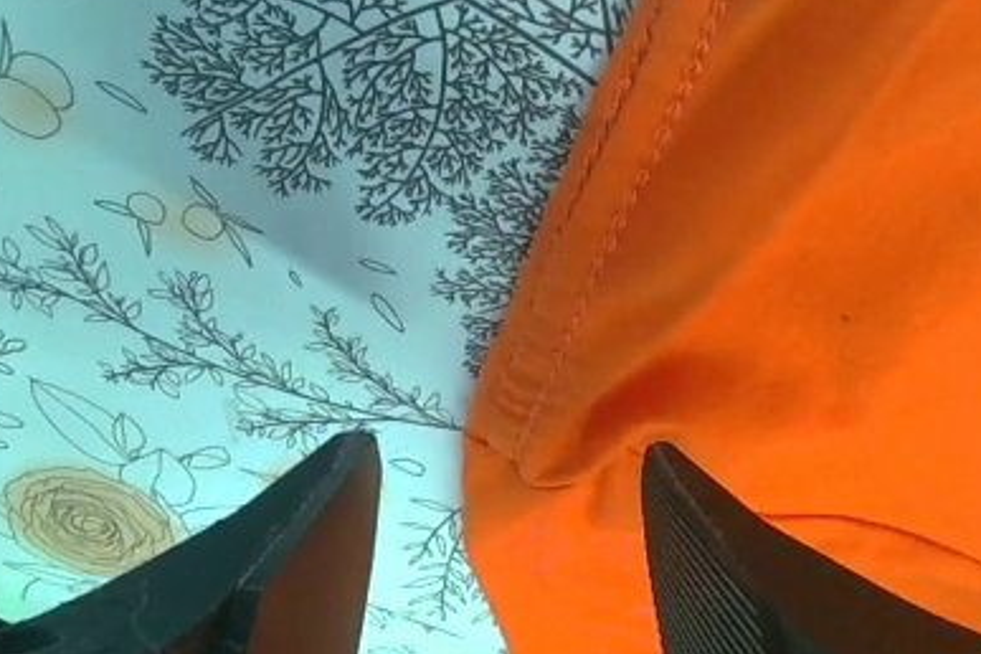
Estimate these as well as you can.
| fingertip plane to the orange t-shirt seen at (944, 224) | 0.024 m |
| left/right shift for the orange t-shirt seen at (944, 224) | 0.065 m to the right |
